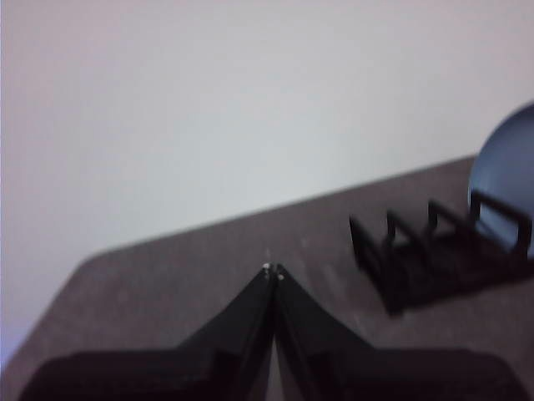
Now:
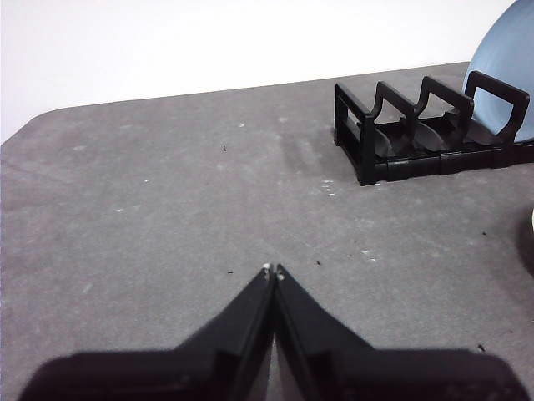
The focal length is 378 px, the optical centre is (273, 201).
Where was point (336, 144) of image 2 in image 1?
[359, 269]
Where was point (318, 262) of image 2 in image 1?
out of view
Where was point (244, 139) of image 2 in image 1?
hidden
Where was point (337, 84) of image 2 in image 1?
[350, 217]
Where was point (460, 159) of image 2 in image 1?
[480, 281]
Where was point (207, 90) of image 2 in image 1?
[232, 216]
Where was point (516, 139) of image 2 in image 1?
[529, 257]
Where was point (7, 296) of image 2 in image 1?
out of view
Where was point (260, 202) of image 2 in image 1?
hidden
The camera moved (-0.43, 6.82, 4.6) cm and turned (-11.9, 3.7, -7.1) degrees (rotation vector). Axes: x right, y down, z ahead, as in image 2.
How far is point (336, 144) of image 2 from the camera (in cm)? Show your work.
Match in image 1: (359, 269)
Lens distortion: small
Without the rotation = (359, 269) rotated by (11.9, -3.7, 7.1) degrees = (328, 198)
Disparity in y = 198 - 144 = 54 px
Pixels from centre = 198 - 201 = -3 px
Depth = (focal length * move down - pixels from centre * move ahead) / disparity = (378 * 6.82 - (-3) * 4.6) / 54 = (2577.96 - (-13.8)) / 54 = 2591.76 / 54 = 48.0 cm
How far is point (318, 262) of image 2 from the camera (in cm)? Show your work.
Match in image 1: out of view, so can't triangulate
Depth ≈ 31.0 cm
